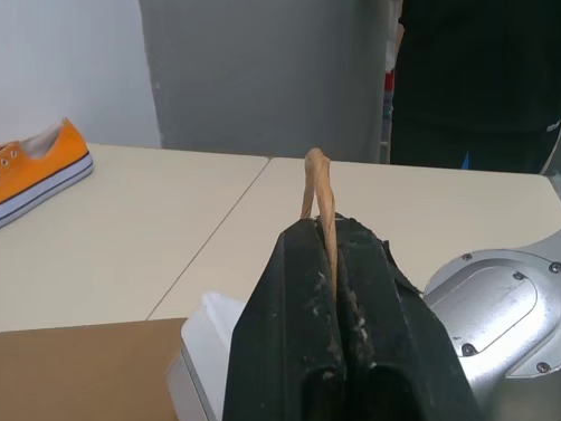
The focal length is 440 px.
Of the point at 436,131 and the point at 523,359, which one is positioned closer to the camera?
the point at 523,359

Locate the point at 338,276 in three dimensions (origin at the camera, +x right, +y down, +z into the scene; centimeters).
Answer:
(0.9, 1.1, 7.1)

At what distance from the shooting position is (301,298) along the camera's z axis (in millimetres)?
64

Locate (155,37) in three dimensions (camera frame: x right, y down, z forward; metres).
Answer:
(-0.260, -0.362, 0.910)

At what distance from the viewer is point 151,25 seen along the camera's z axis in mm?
897

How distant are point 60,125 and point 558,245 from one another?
2.073ft

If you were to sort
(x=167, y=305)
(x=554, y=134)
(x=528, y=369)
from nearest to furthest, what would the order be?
(x=528, y=369) < (x=167, y=305) < (x=554, y=134)

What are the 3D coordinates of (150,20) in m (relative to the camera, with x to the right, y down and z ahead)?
(-0.267, -0.390, 0.892)

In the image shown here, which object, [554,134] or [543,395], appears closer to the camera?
[543,395]

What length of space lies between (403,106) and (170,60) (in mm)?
501

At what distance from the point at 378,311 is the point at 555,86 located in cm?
98.5

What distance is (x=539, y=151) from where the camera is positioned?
2.909ft

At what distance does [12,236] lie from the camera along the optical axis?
0.50 meters

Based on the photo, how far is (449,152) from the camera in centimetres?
89.4

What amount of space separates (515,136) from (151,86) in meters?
0.77

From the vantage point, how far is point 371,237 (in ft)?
0.26

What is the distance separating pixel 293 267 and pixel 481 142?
917 millimetres

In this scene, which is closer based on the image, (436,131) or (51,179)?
(51,179)

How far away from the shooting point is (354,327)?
61mm

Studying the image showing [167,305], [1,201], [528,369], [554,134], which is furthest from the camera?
[554,134]

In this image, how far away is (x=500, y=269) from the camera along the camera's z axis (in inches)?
6.82

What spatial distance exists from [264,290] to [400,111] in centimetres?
88.8

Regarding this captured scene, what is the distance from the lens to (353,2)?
953 millimetres
